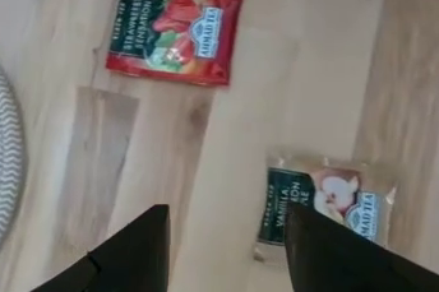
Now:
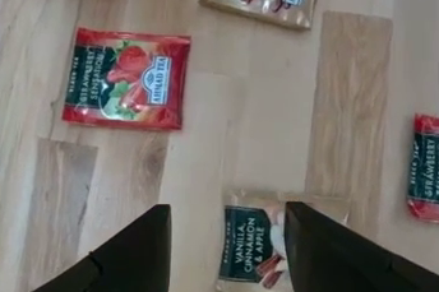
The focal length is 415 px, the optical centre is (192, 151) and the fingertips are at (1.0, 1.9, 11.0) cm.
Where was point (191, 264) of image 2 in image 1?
[229, 224]
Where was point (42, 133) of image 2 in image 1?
[84, 80]
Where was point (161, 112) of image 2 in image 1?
[208, 66]
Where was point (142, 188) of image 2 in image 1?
[184, 144]
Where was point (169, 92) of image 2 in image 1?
[218, 45]
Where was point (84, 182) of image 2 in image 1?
[125, 134]
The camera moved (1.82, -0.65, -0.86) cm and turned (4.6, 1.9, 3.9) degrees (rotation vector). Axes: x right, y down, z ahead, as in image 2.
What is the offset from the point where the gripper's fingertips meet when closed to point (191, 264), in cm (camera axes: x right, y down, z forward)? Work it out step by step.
Same point in image 1: (229, 224)
Lens distortion: small
Without the rotation = (229, 224) rotated by (-4.6, -1.9, -3.9) degrees = (222, 256)
Shift in x = 222 - 191 = 31 px
Pixels from centre = 222 - 192 = 30 px
Depth = (focal length * move right - pixels from centre * move ahead) / shift = (415 * 1.82 - 30 * (-0.86)) / 31 = (755.3 - (-25.8)) / 31 = 781.1 / 31 = 25.2 cm
Right of the camera = (x - centre x) * depth / focal length = (191 - 192) * 25.2 / 415 = -0.1 cm
Down from the camera = (y - centre y) * depth / focal length = (264 - 151) * 25.2 / 415 = 6.9 cm
From the fingertips = (right, down, depth) - fingertips = (-0.1, 6.9, 25.2) - (1.0, 1.9, 11.0) = (-1.1, 5.0, 14.2) cm
Between the fingers? no
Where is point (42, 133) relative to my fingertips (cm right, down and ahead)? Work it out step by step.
Same point in image 1: (84, 80)
Lens distortion: small
Without the rotation = (84, 80) rotated by (-4.6, -1.9, -3.9) degrees = (67, 121)
Shift in x = 67 - 42 = 25 px
Pixels from centre = 67 - 192 = -125 px
Depth = (focal length * move right - pixels from centre * move ahead) / shift = (415 * 1.82 - (-125) * (-0.86)) / 25 = (755.3 - 107.5) / 25 = 647.8 / 25 = 25.9 cm
Right of the camera = (x - centre x) * depth / focal length = (42 - 192) * 25.9 / 415 = -9.4 cm
Down from the camera = (y - centre y) * depth / focal length = (133 - 151) * 25.9 / 415 = -1.1 cm
From the fingertips = (right, down, depth) - fingertips = (-9.4, -1.1, 25.9) - (1.0, 1.9, 11.0) = (-10.4, -3.0, 14.9) cm
Between the fingers? no
